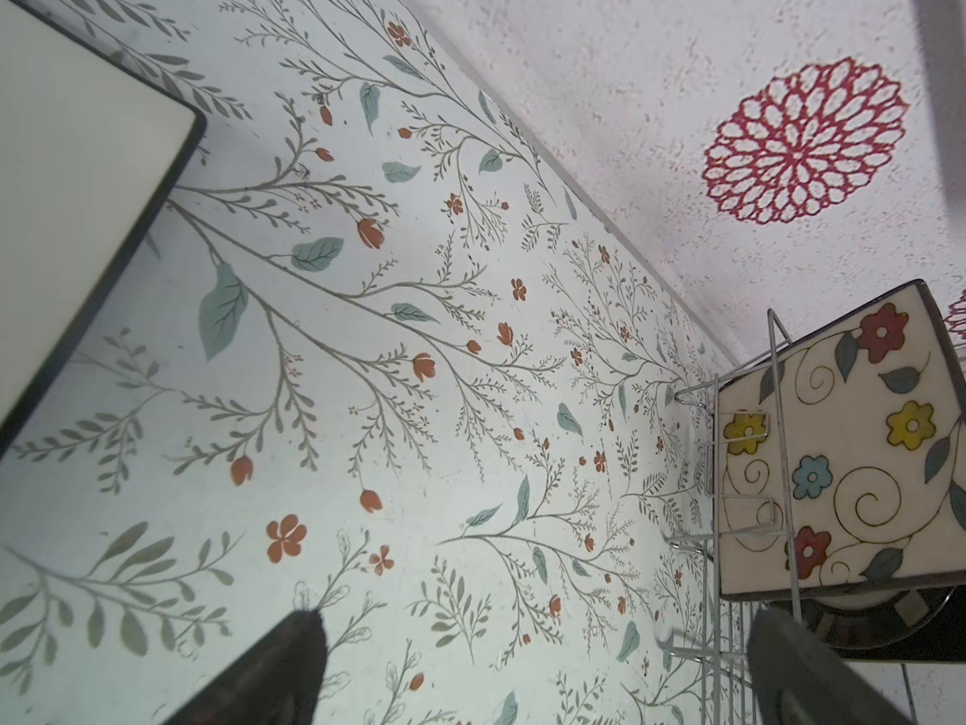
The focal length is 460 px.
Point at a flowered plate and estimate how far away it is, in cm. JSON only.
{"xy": [900, 511], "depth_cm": 30.4}
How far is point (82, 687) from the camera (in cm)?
14.0
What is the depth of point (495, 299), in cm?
31.7
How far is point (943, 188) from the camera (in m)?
0.458
